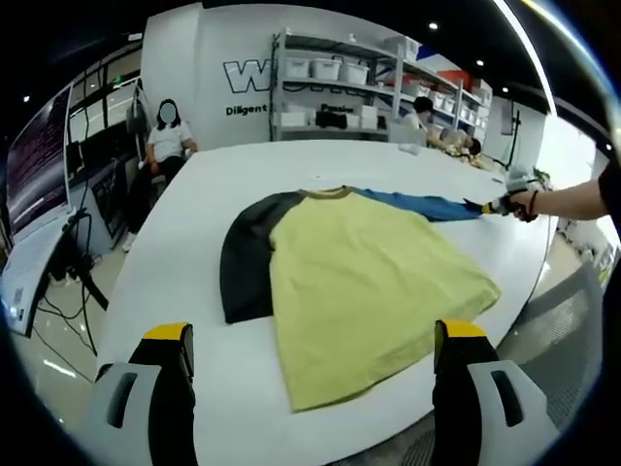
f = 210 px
Question: Could you estimate how much farther the point at (186, 177) is from the camera than the point at (292, 353)?
Answer: 16.3in

Question: Would you say the black sleeve at (245, 252) lies more than 20in from where the camera is?
Answer: Nope

Question: how far away is the white table at (194, 301) from the camera in this shot
Answer: 9.1in

Question: At what distance from the camera does the blue sleeve at (419, 203) appear?
Answer: 18.8in

